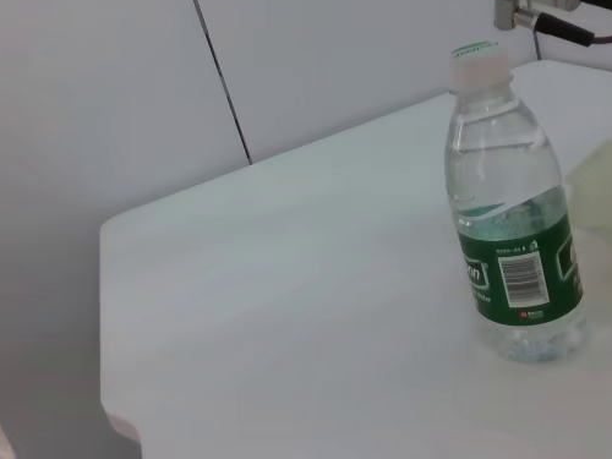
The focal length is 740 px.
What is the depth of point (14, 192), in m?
0.85
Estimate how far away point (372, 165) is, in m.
0.79
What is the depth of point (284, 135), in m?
0.94
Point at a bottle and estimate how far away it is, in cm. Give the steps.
Position in the image: (506, 192)
Endpoints: (474, 45), (543, 362)
Size in pixels = √((543 - 474)² + (362 - 45)²) = 324 px
Physical size ≈ 18.1 cm
Depth = focal length × physical size / size in pixels = 740 × 18.1 / 324 = 41.3 cm
